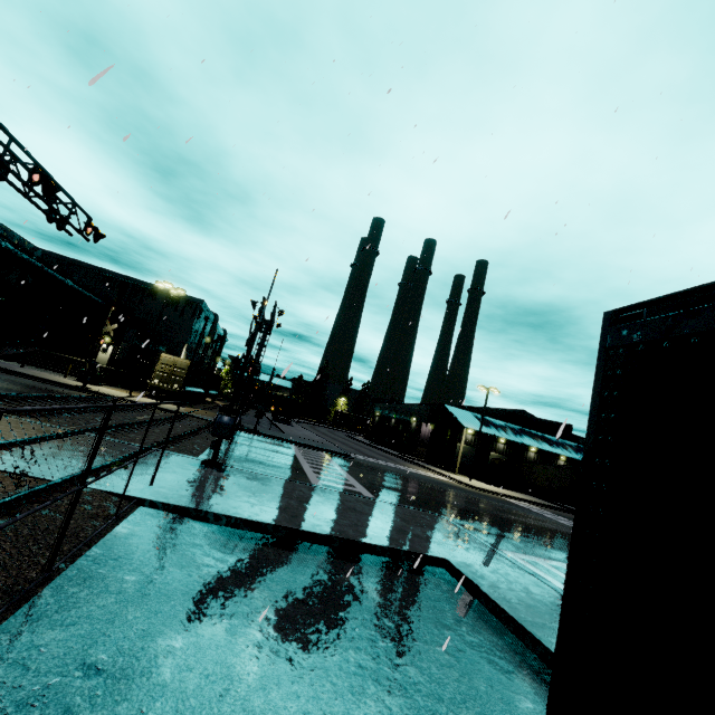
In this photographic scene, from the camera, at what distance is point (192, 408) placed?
33406mm

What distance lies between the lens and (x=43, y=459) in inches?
313

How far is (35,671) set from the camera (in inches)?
119

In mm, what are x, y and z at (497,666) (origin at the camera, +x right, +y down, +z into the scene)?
(2185, 4813, 5570)

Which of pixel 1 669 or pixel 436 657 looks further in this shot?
pixel 436 657

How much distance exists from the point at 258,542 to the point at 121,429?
9.73 meters

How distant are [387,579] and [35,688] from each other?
621 cm

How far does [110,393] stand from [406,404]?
42433mm

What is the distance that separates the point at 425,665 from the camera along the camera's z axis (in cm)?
511

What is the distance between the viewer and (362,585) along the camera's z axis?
709 cm

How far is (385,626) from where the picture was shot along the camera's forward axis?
586cm

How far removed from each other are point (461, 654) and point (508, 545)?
8.84m

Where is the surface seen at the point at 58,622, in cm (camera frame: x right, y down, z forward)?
(-304, 270, 363)

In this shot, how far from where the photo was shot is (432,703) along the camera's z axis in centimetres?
440

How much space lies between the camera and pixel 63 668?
313 centimetres

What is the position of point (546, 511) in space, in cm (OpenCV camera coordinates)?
(1590, 1290, 3002)

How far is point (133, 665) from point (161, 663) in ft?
0.93

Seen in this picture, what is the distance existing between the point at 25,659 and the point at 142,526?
11.1 ft

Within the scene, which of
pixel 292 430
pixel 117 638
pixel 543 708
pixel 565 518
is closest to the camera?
pixel 117 638

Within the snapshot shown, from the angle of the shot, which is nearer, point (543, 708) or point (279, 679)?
point (279, 679)

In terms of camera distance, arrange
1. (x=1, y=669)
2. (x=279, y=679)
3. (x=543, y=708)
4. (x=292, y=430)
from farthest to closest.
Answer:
(x=292, y=430) > (x=543, y=708) > (x=279, y=679) > (x=1, y=669)

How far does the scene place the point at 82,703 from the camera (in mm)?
2936

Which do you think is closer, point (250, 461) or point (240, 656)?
point (240, 656)
